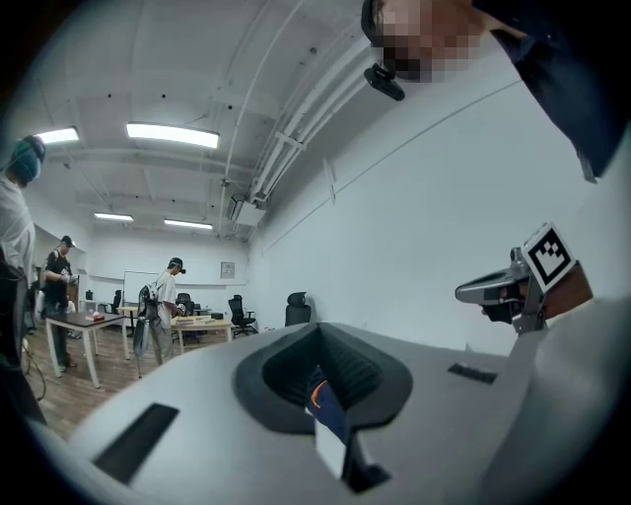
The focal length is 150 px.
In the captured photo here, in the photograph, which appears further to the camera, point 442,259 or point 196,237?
point 196,237

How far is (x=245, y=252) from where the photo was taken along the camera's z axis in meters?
5.023

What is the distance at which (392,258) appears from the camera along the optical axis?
98.7 cm

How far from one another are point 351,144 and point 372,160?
0.410m

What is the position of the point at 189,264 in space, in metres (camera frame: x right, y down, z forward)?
(-3.917, 0.412, 3.782)

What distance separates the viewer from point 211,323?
183.3 centimetres

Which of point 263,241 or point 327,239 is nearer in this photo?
point 327,239

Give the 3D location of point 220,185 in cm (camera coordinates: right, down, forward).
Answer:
(-211.9, -145.2, 279.6)

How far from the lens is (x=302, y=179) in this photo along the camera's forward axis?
216.4cm

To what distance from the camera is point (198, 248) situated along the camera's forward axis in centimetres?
402.2

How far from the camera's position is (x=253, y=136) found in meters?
2.011

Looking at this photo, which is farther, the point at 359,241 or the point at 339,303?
the point at 339,303

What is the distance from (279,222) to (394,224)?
220.9cm

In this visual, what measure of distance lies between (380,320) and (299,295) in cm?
99.1

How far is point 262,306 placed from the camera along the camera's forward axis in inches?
132.89

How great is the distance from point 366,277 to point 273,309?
224.2cm

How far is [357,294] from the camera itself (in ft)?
4.004
